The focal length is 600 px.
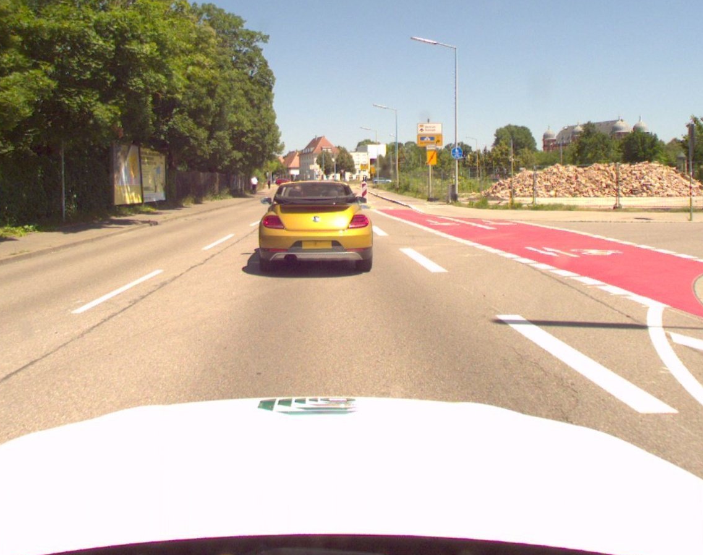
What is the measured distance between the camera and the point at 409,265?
10.7 metres

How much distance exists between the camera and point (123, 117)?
15.8 metres

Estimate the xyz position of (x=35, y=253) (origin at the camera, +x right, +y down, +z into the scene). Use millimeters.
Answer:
(-6748, -475, 12267)

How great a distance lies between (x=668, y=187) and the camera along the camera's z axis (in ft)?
135

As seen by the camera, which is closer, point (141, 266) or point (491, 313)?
point (491, 313)

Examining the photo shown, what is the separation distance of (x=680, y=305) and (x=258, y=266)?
20.4ft

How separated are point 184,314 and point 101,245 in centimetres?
905

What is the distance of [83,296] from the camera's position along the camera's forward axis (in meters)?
8.15

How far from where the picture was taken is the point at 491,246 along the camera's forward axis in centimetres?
1355

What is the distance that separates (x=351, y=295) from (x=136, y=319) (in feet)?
9.23

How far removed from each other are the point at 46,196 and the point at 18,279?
9.02m

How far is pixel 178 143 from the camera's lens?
2560 centimetres

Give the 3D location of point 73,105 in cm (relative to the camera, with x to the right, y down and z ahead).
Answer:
(-722, -432, 1443)

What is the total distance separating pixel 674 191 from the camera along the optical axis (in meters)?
40.1

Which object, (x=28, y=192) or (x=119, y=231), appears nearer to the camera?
(x=28, y=192)

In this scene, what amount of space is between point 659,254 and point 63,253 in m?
12.5

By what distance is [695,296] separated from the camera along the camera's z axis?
8243 mm

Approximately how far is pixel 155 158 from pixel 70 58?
13.7 meters

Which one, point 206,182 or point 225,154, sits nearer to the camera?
point 225,154

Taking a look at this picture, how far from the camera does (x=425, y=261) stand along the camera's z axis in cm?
1123

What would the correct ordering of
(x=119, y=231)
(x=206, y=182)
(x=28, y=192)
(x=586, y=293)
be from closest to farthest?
(x=586, y=293) < (x=28, y=192) < (x=119, y=231) < (x=206, y=182)

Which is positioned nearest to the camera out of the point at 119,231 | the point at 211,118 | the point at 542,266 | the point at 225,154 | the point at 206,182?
the point at 542,266

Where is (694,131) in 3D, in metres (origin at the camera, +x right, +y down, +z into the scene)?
(13.79, -5.98, 25.11)
